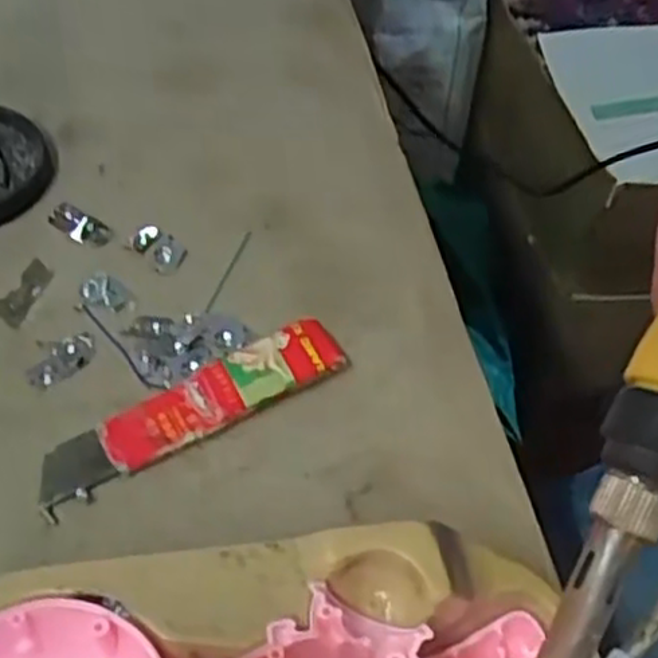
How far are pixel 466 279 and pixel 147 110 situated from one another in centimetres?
44.7

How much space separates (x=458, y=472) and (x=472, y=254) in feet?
1.712

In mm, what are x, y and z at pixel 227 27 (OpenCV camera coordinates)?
(-49, -146, 442)

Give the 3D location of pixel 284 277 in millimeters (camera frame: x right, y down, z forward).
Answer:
(-17, -19, 340)

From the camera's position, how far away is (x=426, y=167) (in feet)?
2.740

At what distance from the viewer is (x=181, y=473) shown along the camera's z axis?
28.7 centimetres

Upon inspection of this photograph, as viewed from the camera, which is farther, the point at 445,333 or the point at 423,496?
the point at 445,333

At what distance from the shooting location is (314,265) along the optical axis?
34.7cm

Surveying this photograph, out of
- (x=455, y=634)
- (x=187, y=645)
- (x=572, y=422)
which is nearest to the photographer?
(x=187, y=645)

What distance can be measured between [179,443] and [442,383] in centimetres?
9.2

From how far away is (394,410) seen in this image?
0.309 m

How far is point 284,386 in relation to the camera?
30.1cm

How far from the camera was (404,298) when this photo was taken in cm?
33.7

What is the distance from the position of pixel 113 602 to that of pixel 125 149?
0.214 metres

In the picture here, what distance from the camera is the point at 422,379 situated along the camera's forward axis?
0.314 m

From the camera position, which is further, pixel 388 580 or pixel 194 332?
pixel 194 332

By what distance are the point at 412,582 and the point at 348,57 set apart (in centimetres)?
27.9

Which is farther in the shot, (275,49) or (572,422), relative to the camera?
(572,422)

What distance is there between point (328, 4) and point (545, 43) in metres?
0.424

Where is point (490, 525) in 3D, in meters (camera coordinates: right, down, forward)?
(0.050, 0.061, 0.282)

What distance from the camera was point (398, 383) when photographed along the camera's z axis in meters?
0.314

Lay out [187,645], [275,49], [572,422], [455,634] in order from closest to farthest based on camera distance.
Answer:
[187,645]
[455,634]
[275,49]
[572,422]

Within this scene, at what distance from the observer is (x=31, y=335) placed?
31.5cm
